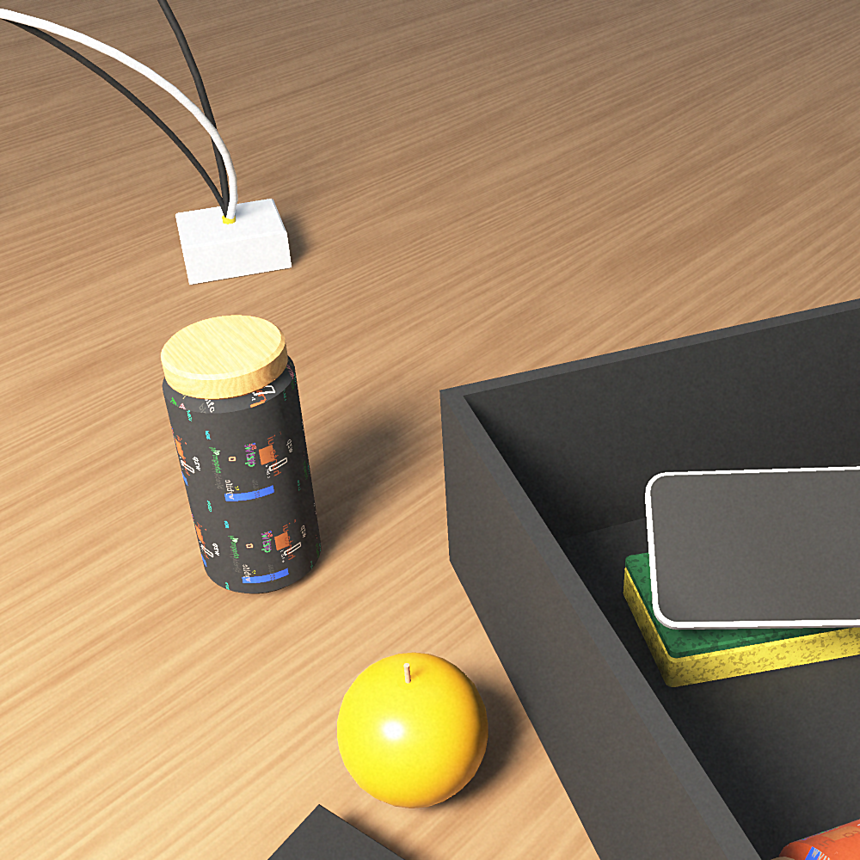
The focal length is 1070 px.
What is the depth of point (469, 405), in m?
0.561
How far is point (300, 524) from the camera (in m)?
0.599
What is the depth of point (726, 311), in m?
0.855
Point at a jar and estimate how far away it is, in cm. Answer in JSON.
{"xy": [242, 451], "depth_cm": 55.2}
